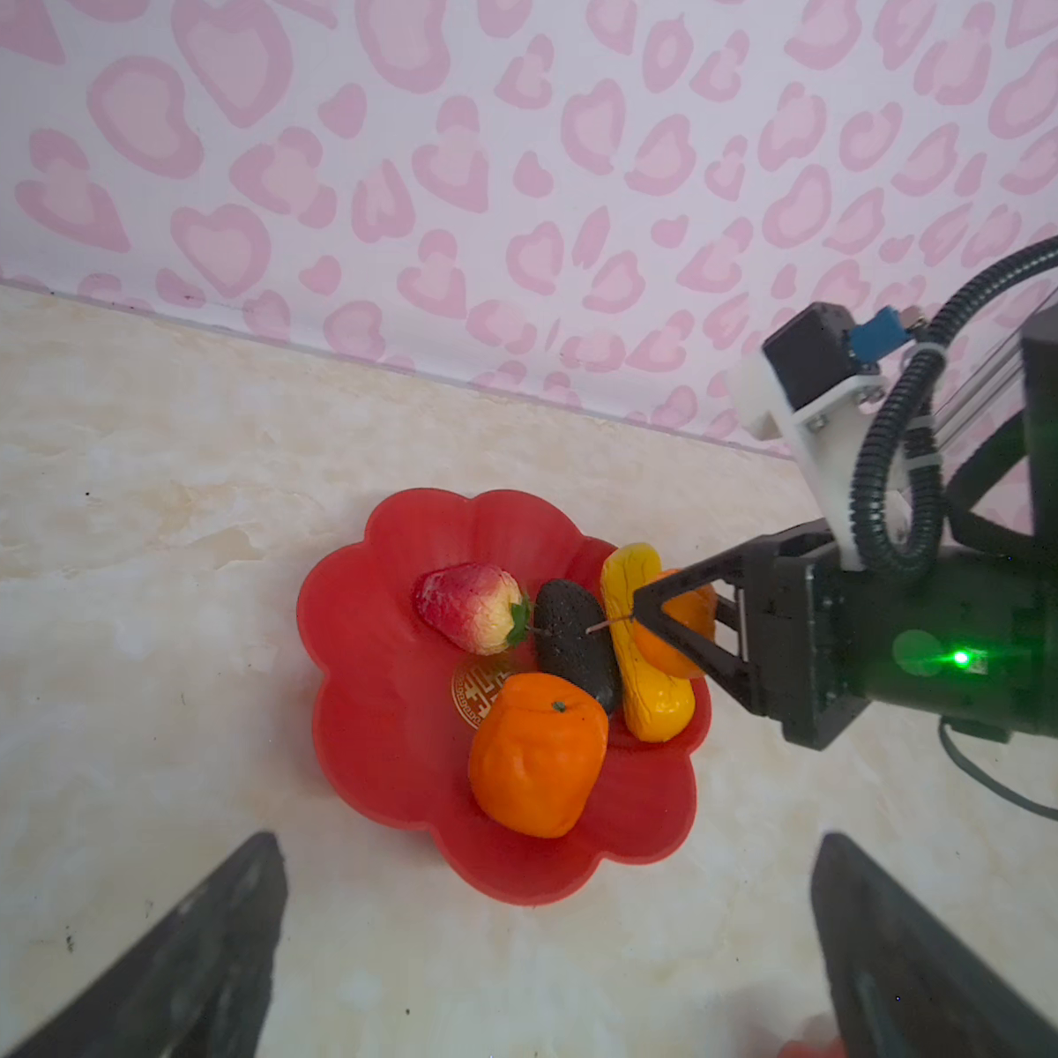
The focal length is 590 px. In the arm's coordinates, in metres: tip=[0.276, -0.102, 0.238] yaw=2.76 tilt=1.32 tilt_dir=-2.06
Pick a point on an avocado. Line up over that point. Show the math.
Avocado: pixel (571, 641)
Where the gripper would land: below the picture
Error right in the picture ≈ 0.097 m
Error up in the picture ≈ 0.197 m
Picture right, in the arm's axes = (cos(yaw), sin(yaw)) = (cos(2.76), sin(2.76)) = (-0.928, 0.372)
Picture up, in the arm's axes = (-sin(yaw), cos(yaw)) = (-0.372, -0.928)
Move = error right · picture right + error up · picture up = 0.097 · (-0.928, 0.372) + 0.197 · (-0.372, -0.928) = (-0.163, -0.147) m
New position = tip + move = (0.276, -0.102) + (-0.163, -0.147) = (0.113, -0.249) m
Length of the move = √((-0.163)² + (-0.147)²) = 0.219 m
Lined up before the move (within 0.02 m)? 0.219 ≥ 0.02, so no
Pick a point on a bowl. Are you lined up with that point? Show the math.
Bowl: pixel (377, 733)
Where the gripper would land: below the picture
Error right in the picture ≈ -0.008 m
Error up in the picture ≈ 0.128 m
Picture right, in the arm's axes = (cos(yaw), sin(yaw)) = (cos(2.76), sin(2.76)) = (-0.928, 0.372)
Picture up, in the arm's axes = (-sin(yaw), cos(yaw)) = (-0.372, -0.928)
Move = error right · picture right + error up · picture up = -0.008 · (-0.928, 0.372) + 0.128 · (-0.372, -0.928) = (-0.040, -0.122) m
New position = tip + move = (0.276, -0.102) + (-0.040, -0.122) = (0.236, -0.224) m
Length of the move = √((-0.040)² + (-0.122)²) = 0.128 m
Lined up (within 0.02 m)? 0.128 ≥ 0.02, so no
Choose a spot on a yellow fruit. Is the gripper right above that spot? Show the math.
Yellow fruit: pixel (651, 698)
Where the gripper would land: below the picture
Error right in the picture ≈ 0.142 m
Error up in the picture ≈ 0.162 m
Picture right, in the arm's axes = (cos(yaw), sin(yaw)) = (cos(2.76), sin(2.76)) = (-0.928, 0.372)
Picture up, in the arm's axes = (-sin(yaw), cos(yaw)) = (-0.372, -0.928)
Move = error right · picture right + error up · picture up = 0.142 · (-0.928, 0.372) + 0.162 · (-0.372, -0.928) = (-0.192, -0.098) m
New position = tip + move = (0.276, -0.102) + (-0.192, -0.098) = (0.084, -0.200) m
Length of the move = √((-0.192)² + (-0.098)²) = 0.216 m
Lined up (within 0.02 m)? 0.216 ≥ 0.02, so no
